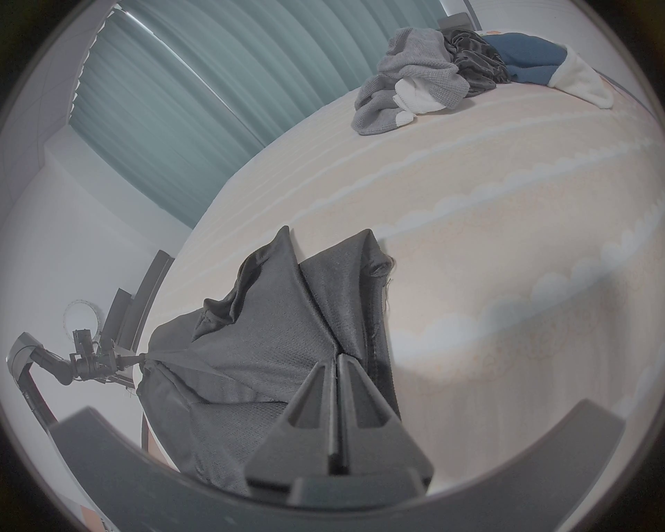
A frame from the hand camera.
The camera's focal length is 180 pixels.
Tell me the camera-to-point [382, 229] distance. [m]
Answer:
approx. 0.129m
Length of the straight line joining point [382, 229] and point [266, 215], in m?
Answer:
approx. 0.208m
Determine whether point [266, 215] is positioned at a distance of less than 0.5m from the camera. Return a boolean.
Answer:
true
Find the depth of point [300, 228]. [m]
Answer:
approx. 0.191m
